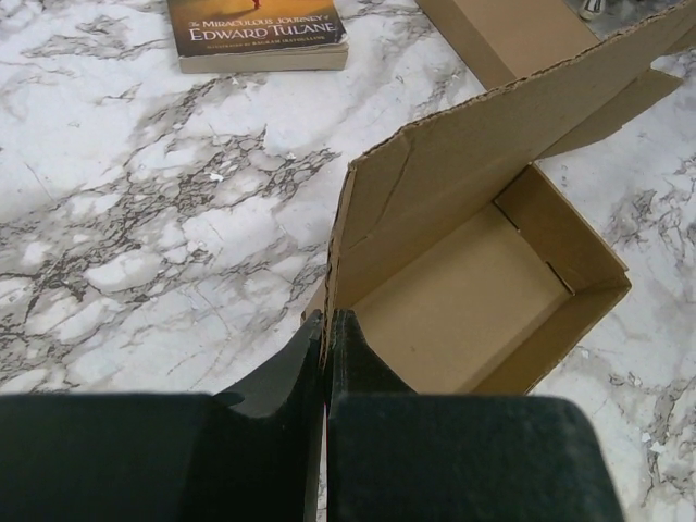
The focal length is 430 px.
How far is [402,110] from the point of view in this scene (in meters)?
0.35

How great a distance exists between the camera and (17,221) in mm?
242

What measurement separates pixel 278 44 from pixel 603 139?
0.31 m

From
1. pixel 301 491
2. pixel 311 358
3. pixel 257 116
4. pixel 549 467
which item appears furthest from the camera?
pixel 257 116

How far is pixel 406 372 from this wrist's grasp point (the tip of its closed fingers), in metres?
0.13

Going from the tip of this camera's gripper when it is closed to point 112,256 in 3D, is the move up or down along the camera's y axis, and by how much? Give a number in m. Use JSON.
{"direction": "up", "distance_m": 0.025}

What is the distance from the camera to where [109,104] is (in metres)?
0.28

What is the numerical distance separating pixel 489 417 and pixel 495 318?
0.28 m

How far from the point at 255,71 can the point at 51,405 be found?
0.34m

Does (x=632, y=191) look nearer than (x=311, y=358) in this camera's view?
No

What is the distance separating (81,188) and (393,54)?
27.2 cm

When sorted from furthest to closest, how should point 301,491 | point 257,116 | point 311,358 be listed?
point 257,116, point 311,358, point 301,491

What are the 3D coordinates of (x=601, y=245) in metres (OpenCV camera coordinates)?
(0.165, -0.014, 0.279)

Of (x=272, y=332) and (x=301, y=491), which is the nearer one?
(x=301, y=491)

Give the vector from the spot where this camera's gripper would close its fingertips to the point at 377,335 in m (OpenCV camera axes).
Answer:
(0.023, 0.025, 0.118)

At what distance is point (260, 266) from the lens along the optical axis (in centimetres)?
26.9

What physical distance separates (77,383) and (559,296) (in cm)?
31.2

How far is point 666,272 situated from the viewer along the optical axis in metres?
0.36

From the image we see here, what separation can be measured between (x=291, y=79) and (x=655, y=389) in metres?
0.36

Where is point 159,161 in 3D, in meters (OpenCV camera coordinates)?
(-0.127, -0.069, 0.278)

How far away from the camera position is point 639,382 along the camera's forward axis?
0.31 metres

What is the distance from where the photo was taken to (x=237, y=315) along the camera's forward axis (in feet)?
0.83

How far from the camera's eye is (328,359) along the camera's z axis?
9.9 cm

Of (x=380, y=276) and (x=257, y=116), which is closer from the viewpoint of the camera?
(x=380, y=276)

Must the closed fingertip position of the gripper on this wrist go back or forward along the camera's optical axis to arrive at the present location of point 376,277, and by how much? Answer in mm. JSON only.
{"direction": "forward", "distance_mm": 97}

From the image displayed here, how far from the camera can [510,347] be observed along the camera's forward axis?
0.29m

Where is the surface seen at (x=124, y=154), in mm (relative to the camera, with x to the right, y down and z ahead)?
(-147, -72, 274)
